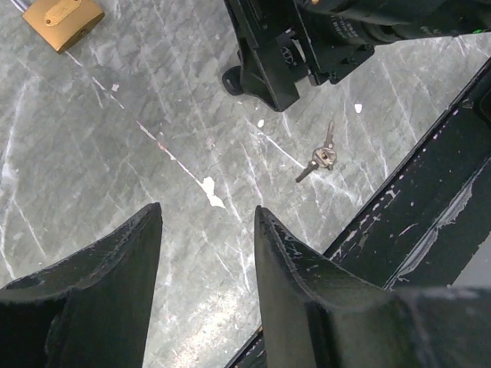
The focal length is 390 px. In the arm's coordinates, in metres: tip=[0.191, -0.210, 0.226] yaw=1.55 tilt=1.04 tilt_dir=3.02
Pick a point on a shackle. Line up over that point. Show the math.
Shackle: at (20, 3)
Going straight down, the gripper lands at: (176, 218)
Offset right in the image ≈ -0.147 m
Offset up in the image ≈ 0.189 m
Image right, in the arm's axes = (cos(yaw), sin(yaw)) = (cos(1.55), sin(1.55)) = (0.021, 1.000)
Image up, in the arm's axes = (-sin(yaw), cos(yaw)) = (-1.000, 0.021)
Move = offset right × image right + offset up × image up = -0.147 × (0.021, 1.000) + 0.189 × (-1.000, 0.021) = (-0.192, -0.143) m
New position = tip + move = (0.191, -0.210) + (-0.192, -0.143) = (-0.001, -0.353) m
Distance to move = √((-0.192)² + (-0.143)²) = 0.239 m
Lined up to begin with (within 0.02 m)? 0.239 ≥ 0.02, so no
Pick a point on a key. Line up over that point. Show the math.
Key: at (312, 166)
Going straight down, the gripper lands at: (176, 218)
Offset right in the image ≈ 0.132 m
Offset up in the image ≈ 0.054 m
Image right, in the arm's axes = (cos(yaw), sin(yaw)) = (cos(1.55), sin(1.55)) = (0.021, 1.000)
Image up, in the arm's axes = (-sin(yaw), cos(yaw)) = (-1.000, 0.021)
Move = offset right × image right + offset up × image up = 0.132 × (0.021, 1.000) + 0.054 × (-1.000, 0.021) = (-0.051, 0.133) m
New position = tip + move = (0.191, -0.210) + (-0.051, 0.133) = (0.140, -0.077) m
Distance to move = √((-0.051)² + 0.133²) = 0.142 m
Lined up to begin with (within 0.02 m)? 0.142 ≥ 0.02, so no
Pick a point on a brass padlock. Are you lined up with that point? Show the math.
Brass padlock: at (62, 14)
Going straight down, the gripper lands at: (176, 218)
Offset right in the image ≈ -0.109 m
Offset up in the image ≈ 0.178 m
Image right, in the arm's axes = (cos(yaw), sin(yaw)) = (cos(1.55), sin(1.55)) = (0.021, 1.000)
Image up, in the arm's axes = (-sin(yaw), cos(yaw)) = (-1.000, 0.021)
Move = offset right × image right + offset up × image up = -0.109 × (0.021, 1.000) + 0.178 × (-1.000, 0.021) = (-0.180, -0.105) m
New position = tip + move = (0.191, -0.210) + (-0.180, -0.105) = (0.011, -0.315) m
Distance to move = √((-0.180)² + (-0.105)²) = 0.208 m
Lined up (within 0.02 m)? 0.208 ≥ 0.02, so no
